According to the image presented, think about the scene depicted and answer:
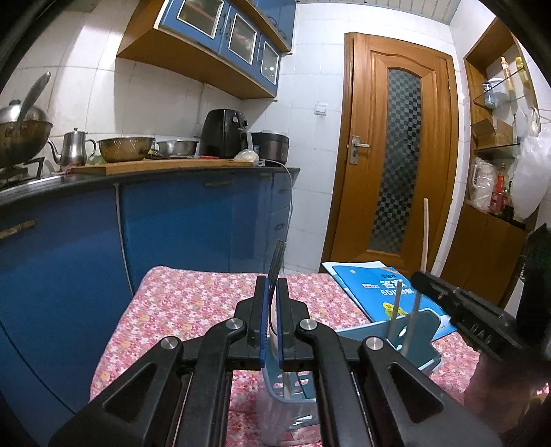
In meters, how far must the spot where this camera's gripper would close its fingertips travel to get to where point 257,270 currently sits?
1.082

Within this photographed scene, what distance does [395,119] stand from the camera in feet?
3.443

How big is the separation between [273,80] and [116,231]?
140.5 cm

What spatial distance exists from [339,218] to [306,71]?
1.100m

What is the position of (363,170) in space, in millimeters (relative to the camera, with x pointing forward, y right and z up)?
(1184, 546, 362)

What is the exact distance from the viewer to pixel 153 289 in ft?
1.044

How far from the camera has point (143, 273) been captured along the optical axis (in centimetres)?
46.3

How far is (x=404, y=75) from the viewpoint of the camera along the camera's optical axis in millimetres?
923

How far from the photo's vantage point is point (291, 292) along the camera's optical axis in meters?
0.379

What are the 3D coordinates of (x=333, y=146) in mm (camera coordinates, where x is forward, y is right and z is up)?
(1313, 393, 559)

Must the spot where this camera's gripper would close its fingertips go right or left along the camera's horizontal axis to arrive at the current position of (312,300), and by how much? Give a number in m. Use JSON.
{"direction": "right", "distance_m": 0.068}

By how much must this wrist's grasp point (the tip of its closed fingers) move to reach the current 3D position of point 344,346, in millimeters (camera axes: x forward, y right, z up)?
(-61, 27, -10)

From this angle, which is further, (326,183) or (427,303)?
(326,183)

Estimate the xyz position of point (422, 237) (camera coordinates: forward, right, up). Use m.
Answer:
(1.193, 1.007, -0.053)

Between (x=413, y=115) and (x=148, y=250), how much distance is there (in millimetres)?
1546

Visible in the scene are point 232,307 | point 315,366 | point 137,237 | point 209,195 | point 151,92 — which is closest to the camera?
point 315,366

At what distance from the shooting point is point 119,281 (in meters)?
0.388

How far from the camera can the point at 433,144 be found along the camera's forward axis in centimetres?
101.4

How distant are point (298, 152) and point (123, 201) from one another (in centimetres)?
124.6

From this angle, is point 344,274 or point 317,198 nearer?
point 344,274

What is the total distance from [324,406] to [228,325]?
4.9cm

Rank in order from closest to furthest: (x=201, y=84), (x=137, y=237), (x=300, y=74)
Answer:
1. (x=137, y=237)
2. (x=201, y=84)
3. (x=300, y=74)

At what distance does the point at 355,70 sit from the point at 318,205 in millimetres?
990

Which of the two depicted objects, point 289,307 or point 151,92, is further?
point 151,92

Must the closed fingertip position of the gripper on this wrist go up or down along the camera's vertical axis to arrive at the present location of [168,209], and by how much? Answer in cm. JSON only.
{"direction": "up", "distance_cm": 8.8}

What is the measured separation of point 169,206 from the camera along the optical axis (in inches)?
20.04

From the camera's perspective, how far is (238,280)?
39.7 cm
